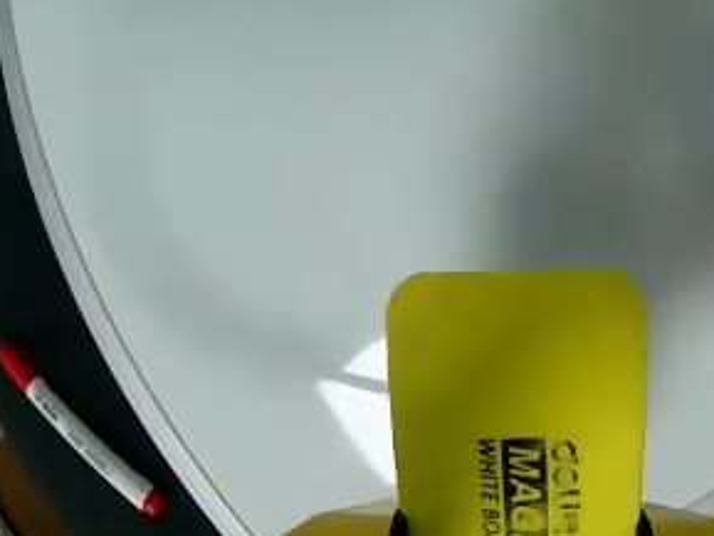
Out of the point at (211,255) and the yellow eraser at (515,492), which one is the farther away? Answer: the point at (211,255)
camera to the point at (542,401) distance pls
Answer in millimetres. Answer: ~82 mm
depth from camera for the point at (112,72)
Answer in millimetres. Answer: ~226 mm
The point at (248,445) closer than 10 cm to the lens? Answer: no
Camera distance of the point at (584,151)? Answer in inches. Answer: ~6.6 in
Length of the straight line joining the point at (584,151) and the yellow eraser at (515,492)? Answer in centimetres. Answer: ~13.0 cm
